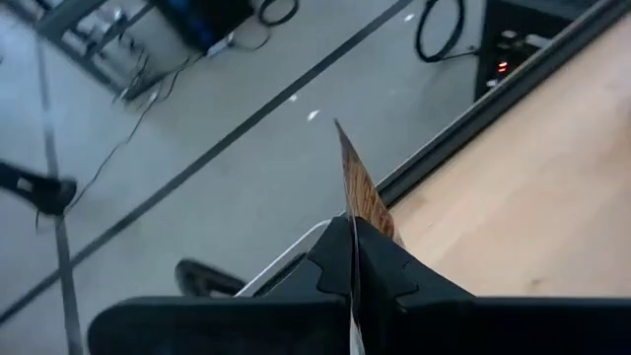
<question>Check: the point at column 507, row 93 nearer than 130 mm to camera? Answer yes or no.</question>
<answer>no</answer>
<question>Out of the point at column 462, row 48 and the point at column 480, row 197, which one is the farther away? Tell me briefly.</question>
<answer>The point at column 462, row 48, by depth.</answer>
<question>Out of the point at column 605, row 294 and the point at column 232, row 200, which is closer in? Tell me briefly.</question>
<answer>Should be the point at column 605, row 294.</answer>
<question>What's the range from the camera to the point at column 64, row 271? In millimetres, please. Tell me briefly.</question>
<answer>1600 mm.</answer>
